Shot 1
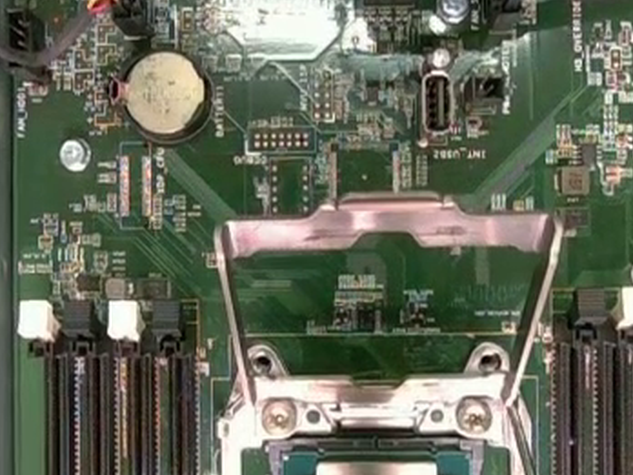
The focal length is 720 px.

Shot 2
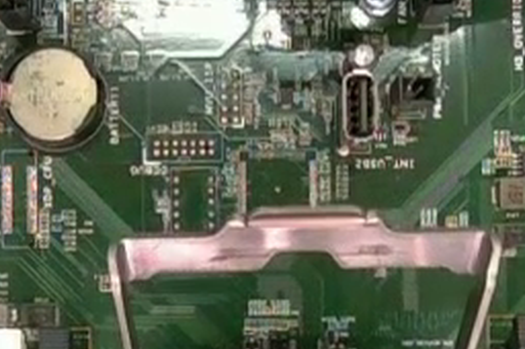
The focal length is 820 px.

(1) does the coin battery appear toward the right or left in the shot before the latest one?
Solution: Left.
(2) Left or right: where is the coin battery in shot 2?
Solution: Left.
